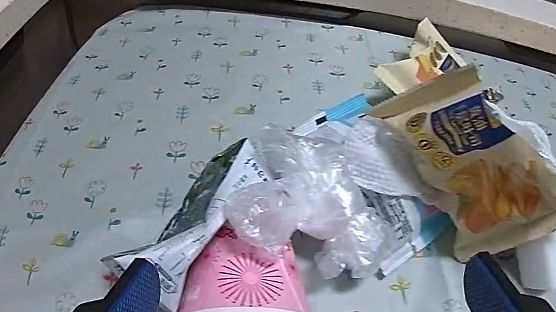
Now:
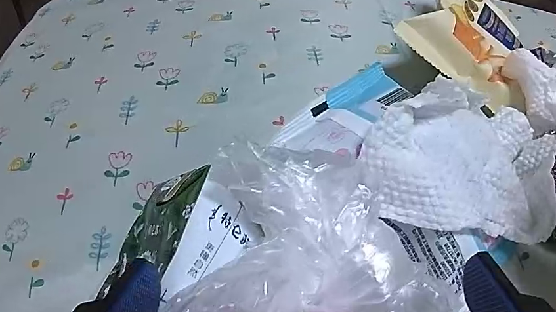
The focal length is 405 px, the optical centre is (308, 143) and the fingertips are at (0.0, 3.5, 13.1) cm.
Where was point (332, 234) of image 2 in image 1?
[321, 179]
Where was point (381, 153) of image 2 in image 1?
[356, 145]
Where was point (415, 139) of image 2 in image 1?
[380, 139]
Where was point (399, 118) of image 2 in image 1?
[369, 126]
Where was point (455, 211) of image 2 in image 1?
[402, 184]
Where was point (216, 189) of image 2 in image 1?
[250, 150]
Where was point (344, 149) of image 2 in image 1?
[333, 140]
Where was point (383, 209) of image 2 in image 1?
[354, 178]
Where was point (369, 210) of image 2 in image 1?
[343, 169]
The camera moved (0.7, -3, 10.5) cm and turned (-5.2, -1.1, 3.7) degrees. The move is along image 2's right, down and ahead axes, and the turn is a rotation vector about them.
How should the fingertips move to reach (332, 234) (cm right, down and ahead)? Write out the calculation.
Match in image 1: (321, 179)
Lens distortion: small
Without the rotation = (321, 179) rotated by (5.2, 1.1, -3.7) degrees = (330, 141)
Disparity in y = 141 − 234 = -93 px
Pixels from centre = 141 − 143 = -2 px
Depth = (focal length × move down − pixels from centre × move ahead) ÷ disparity = (405 × (-3) − (-2) × 10.5) ÷ (-93) = (-1215 − (-21)) ÷ (-93) = -1194 ÷ (-93) = 12.8 cm
Right of the camera = (x − centre x) × depth ÷ focal length = (332 − 308) × 12.8 ÷ 405 = 0.8 cm
Down from the camera = (y − centre y) × depth ÷ focal length = (234 − 143) × 12.8 ÷ 405 = 2.9 cm
Offset = (right, down, depth) − fingertips = (0.8, 2.9, 12.8) − (0.0, 3.5, 13.1) = (0.8, -0.6, -0.3) cm
Between the fingers? yes
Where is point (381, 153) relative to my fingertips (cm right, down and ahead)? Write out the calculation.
Match in image 1: (356, 145)
Lens distortion: small
Without the rotation = (356, 145) rotated by (5.2, 1.1, -3.7) degrees = (363, 105)
Disparity in y = 105 − 153 = -48 px
Pixels from centre = 105 − 143 = -38 px
Depth = (focal length × move down − pixels from centre × move ahead) ÷ disparity = (405 × (-3) − (-38) × 10.5) ÷ (-48) = (-1215 − (-399)) ÷ (-48) = -816 ÷ (-48) = 17.0 cm
Right of the camera = (x − centre x) × depth ÷ focal length = (381 − 308) × 17.0 ÷ 405 = 3.1 cm
Down from the camera = (y − centre y) × depth ÷ focal length = (153 − 143) × 17.0 ÷ 405 = 0.4 cm
Offset = (right, down, depth) − fingertips = (3.1, 0.4, 17.0) − (0.0, 3.5, 13.1) = (3.1, -3.1, 3.9) cm
Between the fingers? no
